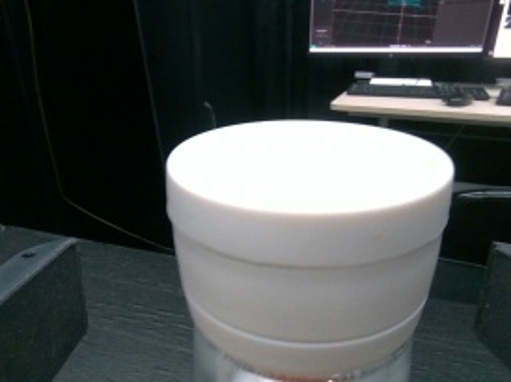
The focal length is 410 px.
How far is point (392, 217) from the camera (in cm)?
6.5
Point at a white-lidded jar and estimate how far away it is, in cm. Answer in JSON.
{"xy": [310, 200], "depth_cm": 6.5}
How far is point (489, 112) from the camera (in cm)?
130.4
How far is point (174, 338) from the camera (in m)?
0.238
